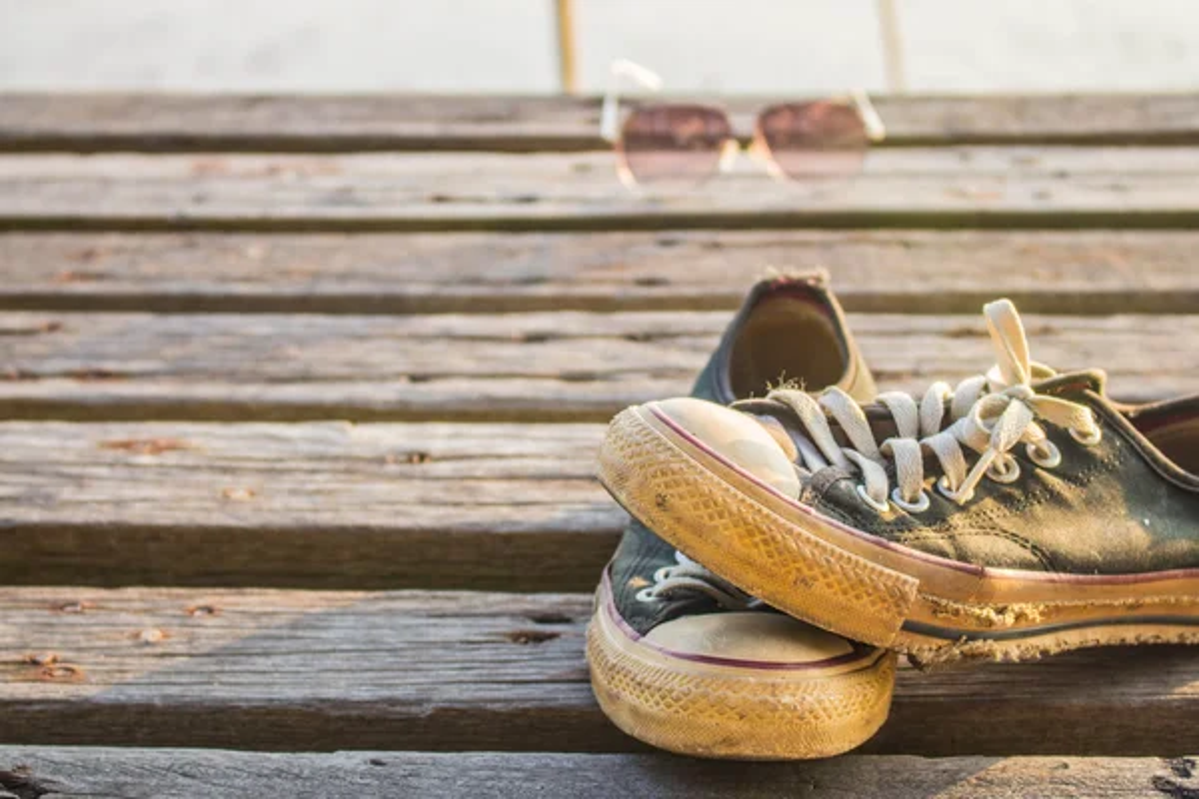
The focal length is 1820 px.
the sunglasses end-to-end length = 15.4 cm.
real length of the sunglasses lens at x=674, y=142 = 6.0 cm.
